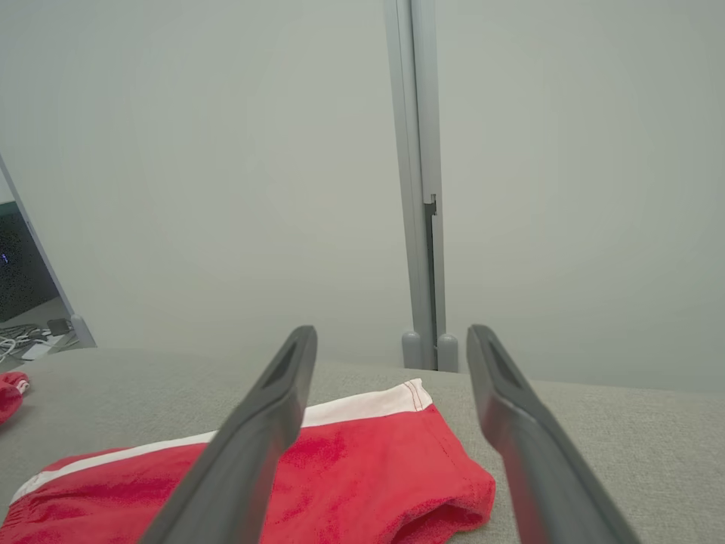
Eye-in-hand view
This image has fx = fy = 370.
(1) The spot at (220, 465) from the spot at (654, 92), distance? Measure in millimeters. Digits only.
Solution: 614
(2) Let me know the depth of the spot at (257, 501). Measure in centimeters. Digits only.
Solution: 6.6
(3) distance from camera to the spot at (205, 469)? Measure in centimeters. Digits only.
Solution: 6.3
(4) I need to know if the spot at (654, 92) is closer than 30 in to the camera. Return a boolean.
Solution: true
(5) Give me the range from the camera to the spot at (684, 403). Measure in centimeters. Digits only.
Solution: 29.6
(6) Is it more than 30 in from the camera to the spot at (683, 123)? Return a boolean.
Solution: false
